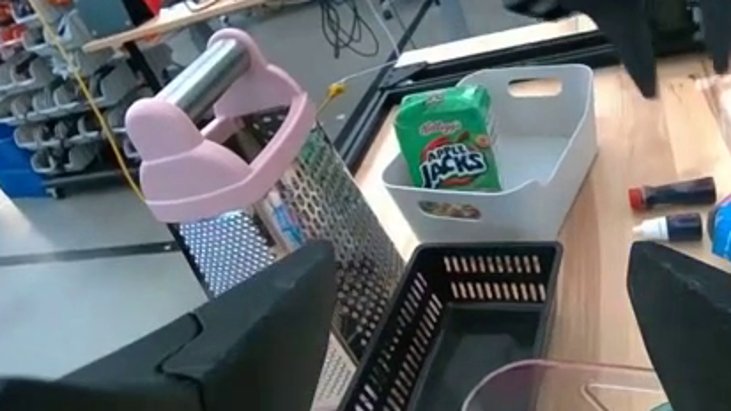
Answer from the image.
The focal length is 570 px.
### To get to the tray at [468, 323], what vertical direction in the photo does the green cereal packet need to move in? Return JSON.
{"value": "down"}

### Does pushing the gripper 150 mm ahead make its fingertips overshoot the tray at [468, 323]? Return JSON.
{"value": false}

